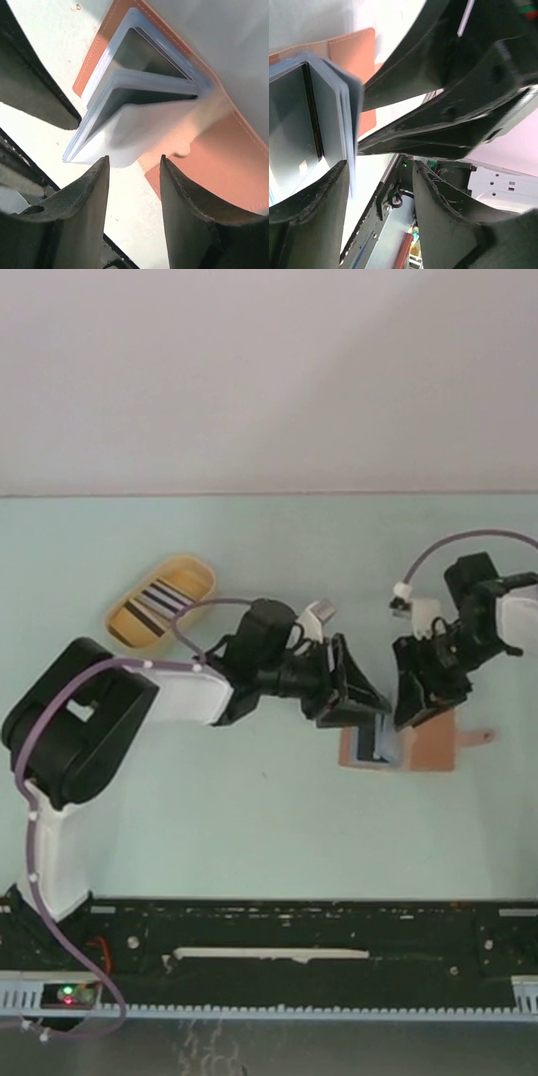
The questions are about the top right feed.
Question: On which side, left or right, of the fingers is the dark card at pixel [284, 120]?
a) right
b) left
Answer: b

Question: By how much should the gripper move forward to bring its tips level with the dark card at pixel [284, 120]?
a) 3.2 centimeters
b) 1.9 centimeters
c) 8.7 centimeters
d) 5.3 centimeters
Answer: a

